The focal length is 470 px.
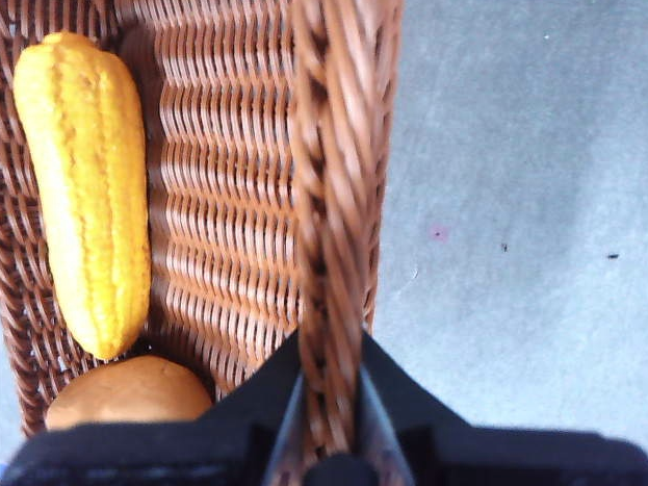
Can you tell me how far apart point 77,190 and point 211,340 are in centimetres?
8.1

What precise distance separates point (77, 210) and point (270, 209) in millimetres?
80

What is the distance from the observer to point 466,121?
0.26 metres

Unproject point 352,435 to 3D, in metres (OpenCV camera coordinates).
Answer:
(0.006, 0.039, 0.094)

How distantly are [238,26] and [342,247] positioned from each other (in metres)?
0.12

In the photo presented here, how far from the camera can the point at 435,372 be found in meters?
0.28

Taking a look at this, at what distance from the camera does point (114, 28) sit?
21.7 centimetres

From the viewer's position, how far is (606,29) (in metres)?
0.23

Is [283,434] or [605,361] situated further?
[605,361]

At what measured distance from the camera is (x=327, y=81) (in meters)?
0.09

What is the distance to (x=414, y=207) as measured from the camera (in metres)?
0.28

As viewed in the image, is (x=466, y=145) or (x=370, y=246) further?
(x=466, y=145)

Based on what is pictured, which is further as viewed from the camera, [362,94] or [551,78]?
[551,78]

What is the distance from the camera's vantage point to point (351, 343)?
0.332 feet

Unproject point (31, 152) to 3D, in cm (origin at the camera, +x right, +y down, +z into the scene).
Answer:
(-11.5, -3.6, 18.9)

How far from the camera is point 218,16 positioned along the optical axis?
0.582 ft

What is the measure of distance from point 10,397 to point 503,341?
399mm

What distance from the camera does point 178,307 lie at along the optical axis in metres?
0.22

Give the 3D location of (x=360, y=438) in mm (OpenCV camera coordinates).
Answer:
(7, 36, 88)

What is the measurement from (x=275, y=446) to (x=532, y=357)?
0.24 m

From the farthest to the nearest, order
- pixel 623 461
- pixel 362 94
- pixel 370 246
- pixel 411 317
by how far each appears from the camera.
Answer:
pixel 411 317, pixel 370 246, pixel 362 94, pixel 623 461

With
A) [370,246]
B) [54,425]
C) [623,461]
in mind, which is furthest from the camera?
[54,425]

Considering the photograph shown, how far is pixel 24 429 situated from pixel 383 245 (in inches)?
8.21
